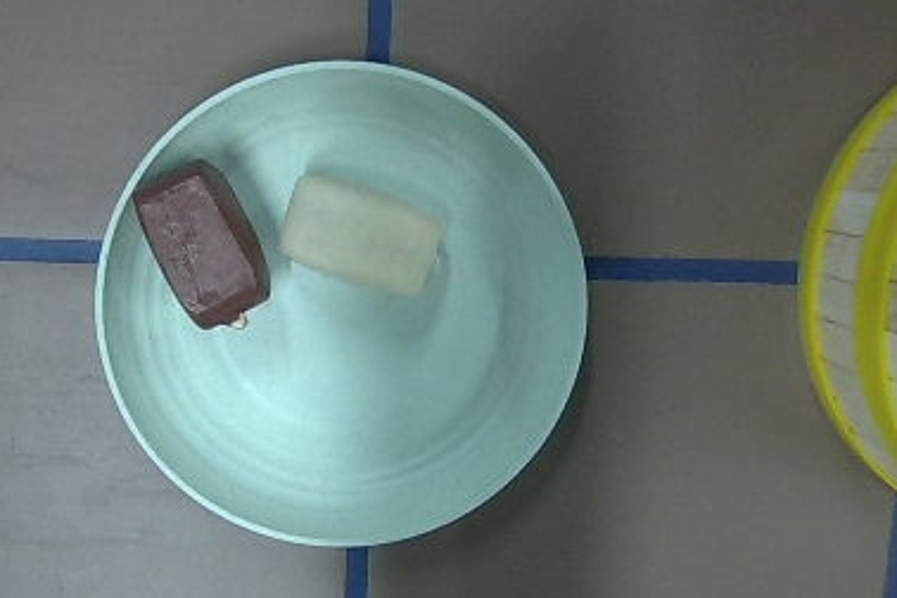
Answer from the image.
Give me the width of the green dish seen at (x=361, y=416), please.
The width across the green dish seen at (x=361, y=416) works out to 0.199 m.
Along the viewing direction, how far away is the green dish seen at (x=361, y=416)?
The camera depth at the green dish seen at (x=361, y=416) is 0.476 m.
